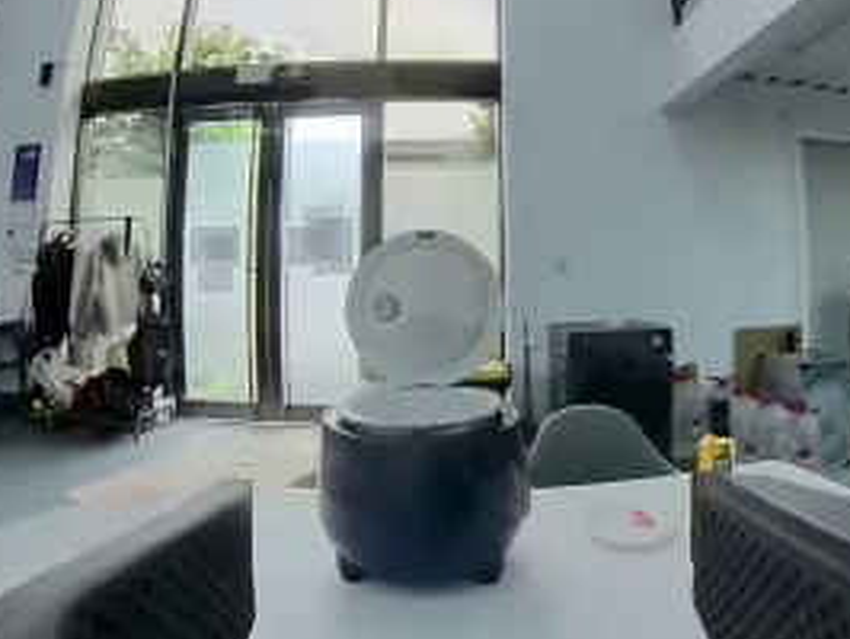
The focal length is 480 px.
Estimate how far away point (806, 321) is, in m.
3.64
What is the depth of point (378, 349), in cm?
82.0
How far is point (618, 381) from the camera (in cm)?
255.8
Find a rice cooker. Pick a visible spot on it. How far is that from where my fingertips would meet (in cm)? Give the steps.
Where the fingertips would meet: pixel (518, 474), depth ≈ 11.0 cm
Rice cooker: pixel (420, 458), depth ≈ 55.1 cm
Ahead = object depth - fingertip depth = 55.1 - 11.0 = 44.1 cm
Right of the fingertips ≈ -8.6 cm
Down from the fingertips ≈ 19.5 cm
Straight-line distance = √(ahead² + right² + down²) = √(44.1² + (-8.6)² + 19.5²) = 49.0 cm
